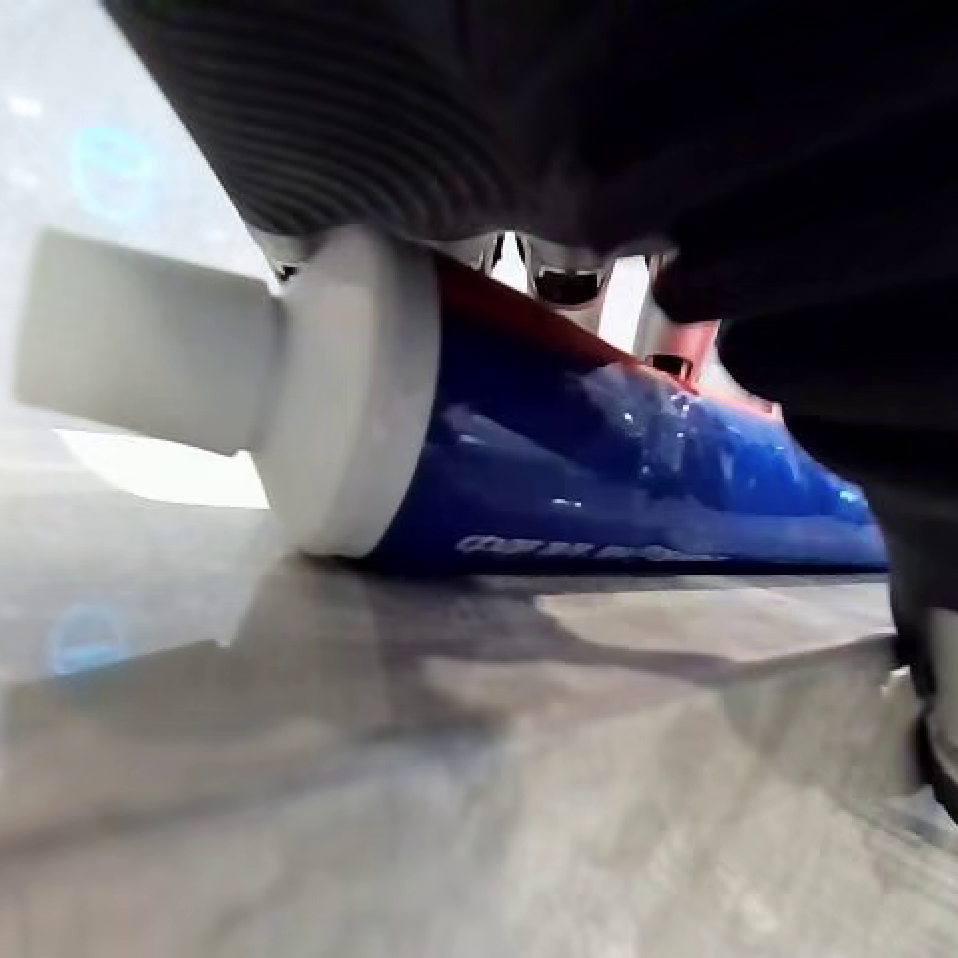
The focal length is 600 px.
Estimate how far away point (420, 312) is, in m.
0.066
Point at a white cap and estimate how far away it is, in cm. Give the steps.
Pixel: (156, 348)
Opposite edges: (128, 428), (169, 259)
Size in the image = √((169 - 128)² + (428 - 259)²) = 174 px
Actual size ≈ 2.0 cm
Depth = focal length · actual size / size in the image = 600 · 2.0 / 174 = 6.9 cm
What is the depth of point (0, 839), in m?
0.030
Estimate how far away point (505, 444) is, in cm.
7.3
